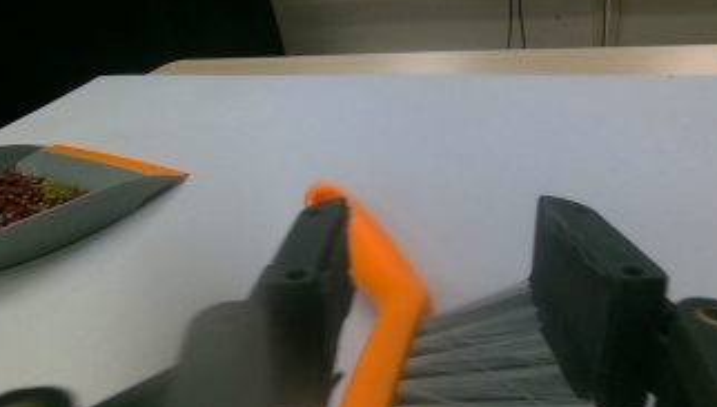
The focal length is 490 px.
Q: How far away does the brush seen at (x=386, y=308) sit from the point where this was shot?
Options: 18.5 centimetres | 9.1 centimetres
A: 18.5 centimetres
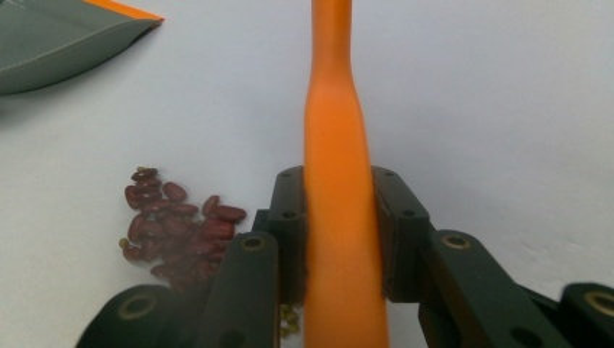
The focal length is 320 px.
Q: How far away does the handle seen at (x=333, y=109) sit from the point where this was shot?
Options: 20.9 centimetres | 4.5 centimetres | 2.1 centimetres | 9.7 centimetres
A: 9.7 centimetres
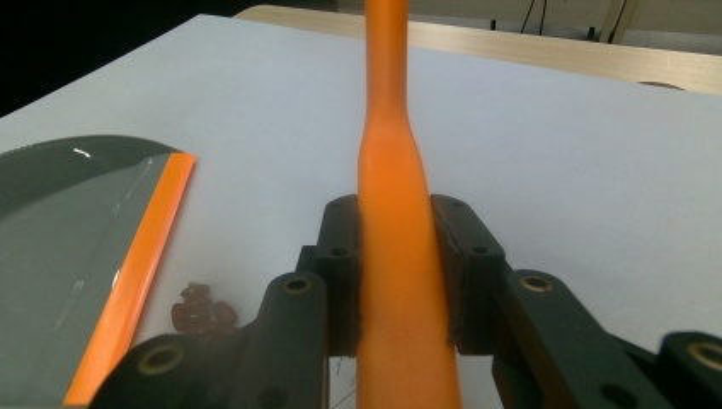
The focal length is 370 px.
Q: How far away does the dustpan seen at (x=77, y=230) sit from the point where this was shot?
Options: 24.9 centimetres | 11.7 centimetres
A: 24.9 centimetres
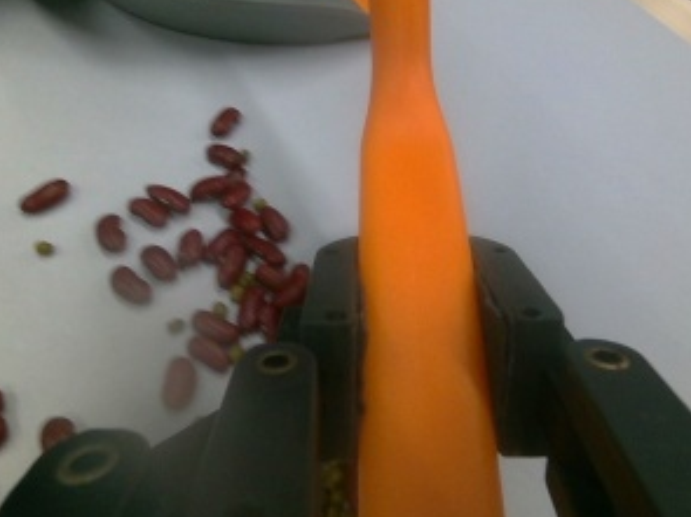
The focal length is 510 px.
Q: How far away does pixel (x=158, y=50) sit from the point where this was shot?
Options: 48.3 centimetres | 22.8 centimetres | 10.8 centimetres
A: 22.8 centimetres
